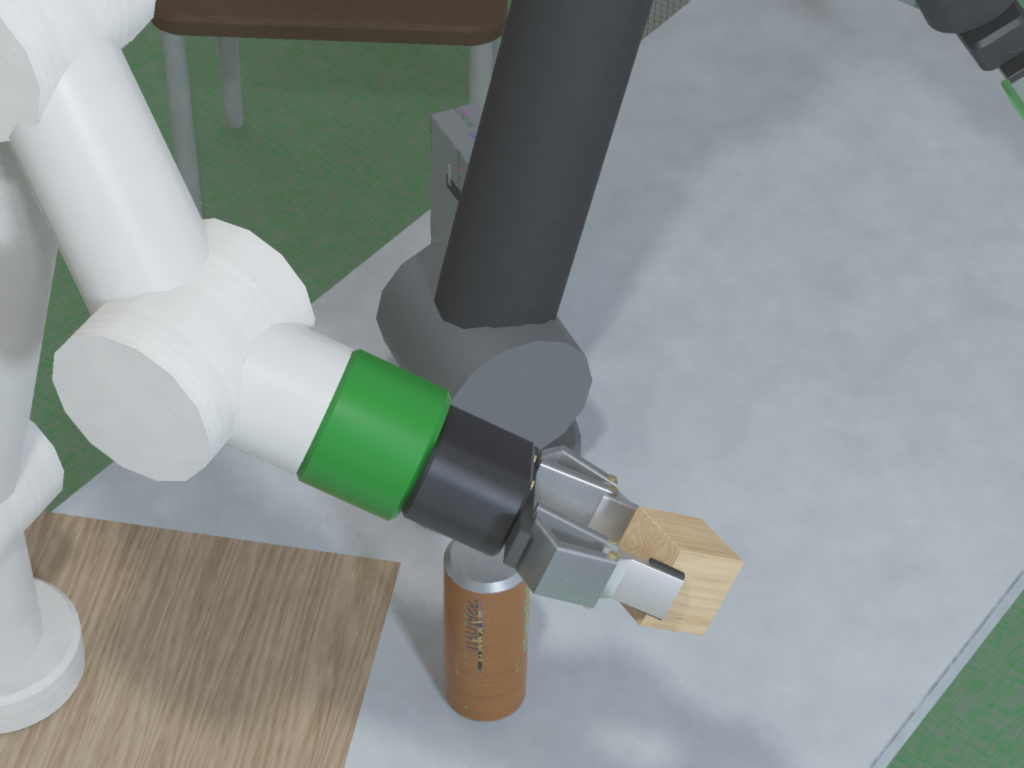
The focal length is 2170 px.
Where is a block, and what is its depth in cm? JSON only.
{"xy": [689, 557], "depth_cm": 100.0}
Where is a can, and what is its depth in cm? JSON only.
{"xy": [484, 634], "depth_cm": 131.5}
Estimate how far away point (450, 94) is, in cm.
329.4
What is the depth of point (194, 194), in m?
2.828
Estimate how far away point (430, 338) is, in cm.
141.8
